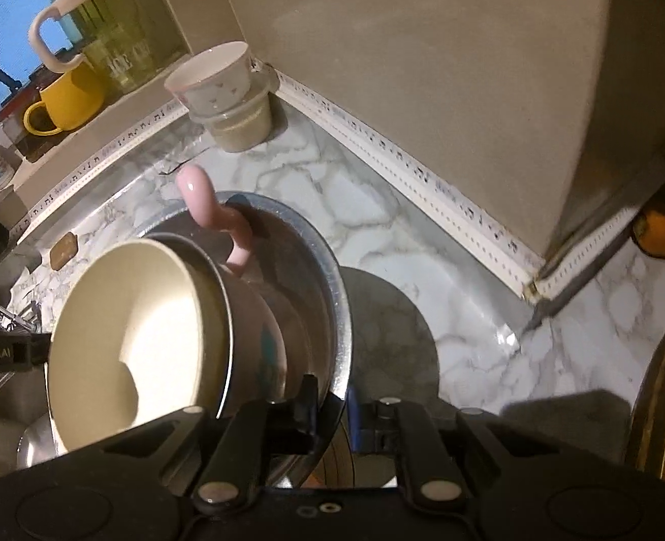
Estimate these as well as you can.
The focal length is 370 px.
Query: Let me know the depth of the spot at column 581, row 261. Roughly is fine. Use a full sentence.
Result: The picture puts the spot at column 581, row 261 at a depth of 220 millimetres.
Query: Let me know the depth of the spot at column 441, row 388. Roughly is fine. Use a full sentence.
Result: The picture puts the spot at column 441, row 388 at a depth of 249 millimetres.
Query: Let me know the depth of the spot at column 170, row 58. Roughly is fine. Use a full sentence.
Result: The picture puts the spot at column 170, row 58 at a depth of 432 millimetres.
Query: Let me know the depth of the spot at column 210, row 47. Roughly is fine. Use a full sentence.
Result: The picture puts the spot at column 210, row 47 at a depth of 432 millimetres.
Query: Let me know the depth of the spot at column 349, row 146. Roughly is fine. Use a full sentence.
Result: The picture puts the spot at column 349, row 146 at a depth of 335 millimetres.
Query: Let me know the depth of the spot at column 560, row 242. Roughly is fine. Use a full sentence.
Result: The picture puts the spot at column 560, row 242 at a depth of 204 millimetres.
